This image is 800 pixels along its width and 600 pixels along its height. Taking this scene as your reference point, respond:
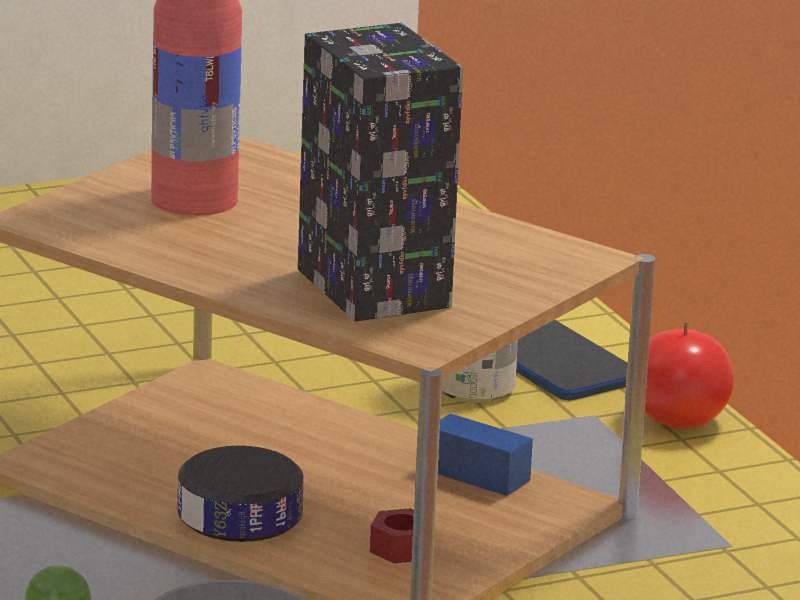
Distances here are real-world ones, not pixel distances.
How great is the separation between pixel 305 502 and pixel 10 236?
27.3cm

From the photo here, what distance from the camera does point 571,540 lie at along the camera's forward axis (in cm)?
250.9

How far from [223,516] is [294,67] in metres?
0.774

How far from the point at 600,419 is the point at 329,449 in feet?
0.712

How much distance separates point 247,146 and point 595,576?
420 millimetres

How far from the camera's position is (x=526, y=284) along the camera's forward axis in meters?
2.439

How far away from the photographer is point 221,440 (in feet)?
8.618

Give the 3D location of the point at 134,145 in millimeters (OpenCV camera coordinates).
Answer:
(-224, -131, 3128)

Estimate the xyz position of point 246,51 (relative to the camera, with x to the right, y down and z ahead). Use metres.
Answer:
(-0.130, -0.211, 3.139)

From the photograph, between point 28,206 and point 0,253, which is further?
point 0,253

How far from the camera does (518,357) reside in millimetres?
2787

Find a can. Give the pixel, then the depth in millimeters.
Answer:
(240,493), 2470 millimeters

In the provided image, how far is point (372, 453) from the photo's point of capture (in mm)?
2616

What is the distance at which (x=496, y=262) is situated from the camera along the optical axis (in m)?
2.472

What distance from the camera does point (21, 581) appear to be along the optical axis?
2438mm

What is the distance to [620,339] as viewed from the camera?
9.339 ft

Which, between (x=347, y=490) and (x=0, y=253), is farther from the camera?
(x=0, y=253)

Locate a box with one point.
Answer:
(379, 170)
